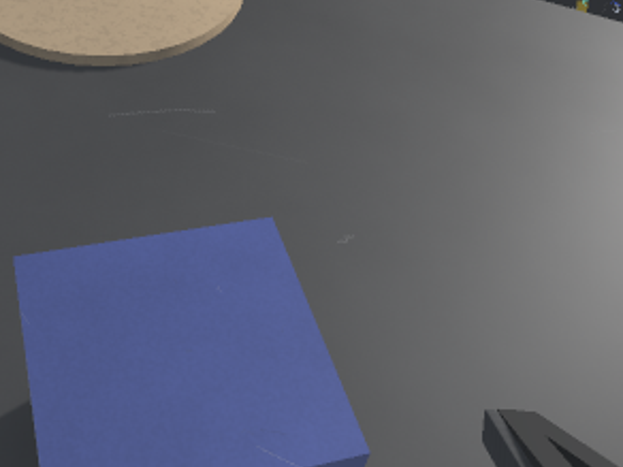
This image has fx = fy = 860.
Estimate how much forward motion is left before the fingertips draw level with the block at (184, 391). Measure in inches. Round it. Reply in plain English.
Along the tool axis, the block at (184, 391) sits beyond the tool tip by 1 inch.
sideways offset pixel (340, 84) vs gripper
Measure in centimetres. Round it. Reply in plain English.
Lining my fingers up with pixel (340, 84) takes a sideways move of 4 centimetres right.
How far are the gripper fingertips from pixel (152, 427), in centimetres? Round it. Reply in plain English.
The distance from the fingertips to pixel (152, 427) is 2 centimetres.
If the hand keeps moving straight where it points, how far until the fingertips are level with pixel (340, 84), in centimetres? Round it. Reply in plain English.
The forward offset of pixel (340, 84) from the gripper's fingertips along the tool axis is 17 centimetres.
